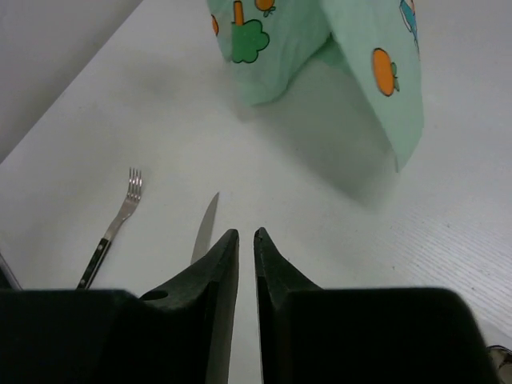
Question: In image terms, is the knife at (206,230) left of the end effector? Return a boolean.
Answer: true

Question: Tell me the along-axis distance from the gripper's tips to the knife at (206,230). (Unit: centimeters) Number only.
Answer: 12.3

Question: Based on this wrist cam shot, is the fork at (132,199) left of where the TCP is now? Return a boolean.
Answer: true

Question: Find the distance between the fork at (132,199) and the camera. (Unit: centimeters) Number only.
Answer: 42.0

